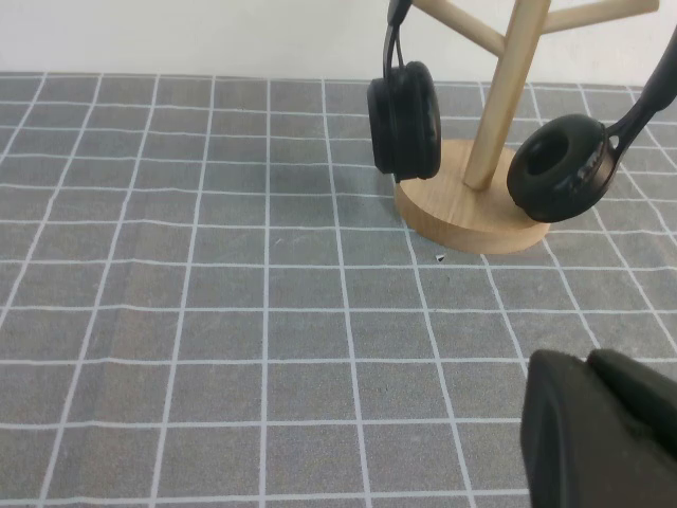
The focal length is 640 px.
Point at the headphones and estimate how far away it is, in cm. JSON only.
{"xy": [407, 119], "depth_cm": 36.6}
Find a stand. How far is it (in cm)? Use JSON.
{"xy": [455, 206], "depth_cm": 43.9}
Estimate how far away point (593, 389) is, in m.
0.10
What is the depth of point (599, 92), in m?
0.62
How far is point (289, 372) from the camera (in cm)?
34.4
